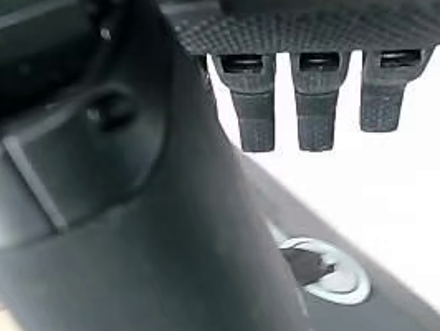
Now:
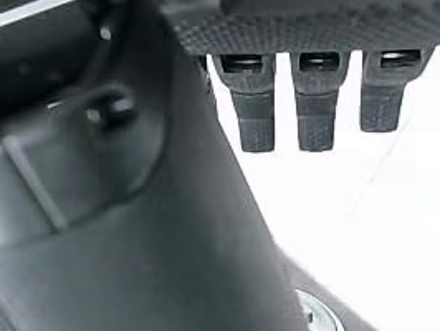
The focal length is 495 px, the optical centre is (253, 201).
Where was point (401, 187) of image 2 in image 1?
[423, 139]
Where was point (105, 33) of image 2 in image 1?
on the gripper
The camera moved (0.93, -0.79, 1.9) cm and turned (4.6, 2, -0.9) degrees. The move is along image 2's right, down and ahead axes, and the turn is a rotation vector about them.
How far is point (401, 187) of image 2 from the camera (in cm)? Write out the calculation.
Match in image 1: (423, 139)
Lens distortion: small
With the camera's turn undone = (423, 139) rotated by (-4.6, -2, 0.9) degrees = (403, 182)
Disparity in y = 182 - 187 = -5 px, too small to triangulate
Depth by eye ~ 63.1 cm
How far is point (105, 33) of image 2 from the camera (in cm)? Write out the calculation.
Match in image 1: it moves with the camera, so can't triangulate
Depth by eye ~ 5.6 cm
